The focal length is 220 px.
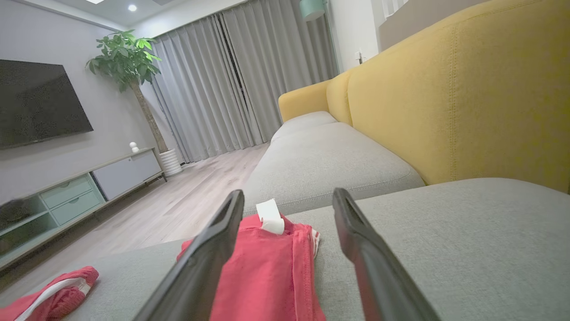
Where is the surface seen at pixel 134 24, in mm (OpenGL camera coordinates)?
(-2288, 2322, -3207)

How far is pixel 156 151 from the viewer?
2.862 meters

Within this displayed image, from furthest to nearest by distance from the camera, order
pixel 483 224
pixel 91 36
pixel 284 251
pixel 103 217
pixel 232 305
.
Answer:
pixel 91 36, pixel 103 217, pixel 483 224, pixel 284 251, pixel 232 305

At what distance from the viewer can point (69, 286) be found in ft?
1.097

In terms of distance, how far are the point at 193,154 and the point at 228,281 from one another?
403.3cm

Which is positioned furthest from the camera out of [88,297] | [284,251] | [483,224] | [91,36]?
[91,36]

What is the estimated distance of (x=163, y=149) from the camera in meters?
3.182

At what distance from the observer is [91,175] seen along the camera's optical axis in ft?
6.487

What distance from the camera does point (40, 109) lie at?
1.872m

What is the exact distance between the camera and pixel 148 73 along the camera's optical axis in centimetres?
277.1

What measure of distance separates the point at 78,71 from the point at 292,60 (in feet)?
8.764

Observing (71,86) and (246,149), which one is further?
(246,149)

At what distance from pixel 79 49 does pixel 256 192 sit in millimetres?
3312

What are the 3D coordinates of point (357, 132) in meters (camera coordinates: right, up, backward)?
(0.354, 0.225, -1.081)

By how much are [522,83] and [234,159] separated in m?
2.970

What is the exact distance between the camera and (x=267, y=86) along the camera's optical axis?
11.285 feet

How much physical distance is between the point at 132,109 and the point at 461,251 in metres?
3.826

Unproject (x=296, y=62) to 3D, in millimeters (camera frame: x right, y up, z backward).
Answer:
(170, 1745, -3289)

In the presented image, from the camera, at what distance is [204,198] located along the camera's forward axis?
189.1 cm

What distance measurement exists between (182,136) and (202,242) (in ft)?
13.698

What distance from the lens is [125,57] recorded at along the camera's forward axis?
2596mm

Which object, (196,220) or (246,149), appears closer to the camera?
(196,220)

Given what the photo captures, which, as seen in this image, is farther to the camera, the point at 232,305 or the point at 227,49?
the point at 227,49
